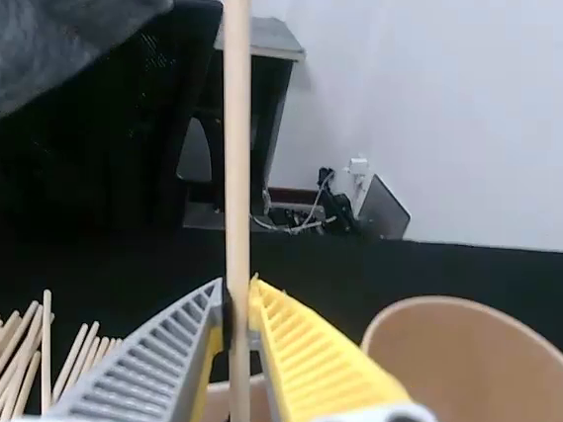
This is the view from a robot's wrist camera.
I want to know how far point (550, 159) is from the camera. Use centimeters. The range from the camera to point (550, 159) is 81.6 centimeters.
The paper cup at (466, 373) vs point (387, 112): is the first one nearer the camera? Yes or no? Yes
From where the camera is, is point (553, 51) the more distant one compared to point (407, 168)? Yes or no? No
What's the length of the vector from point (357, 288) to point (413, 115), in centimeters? The distance from point (357, 288) to point (413, 115) is 83.5 centimeters.
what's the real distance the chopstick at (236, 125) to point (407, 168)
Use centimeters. Straight-line distance, the chopstick at (236, 125) to point (407, 168): 117.1 centimeters.
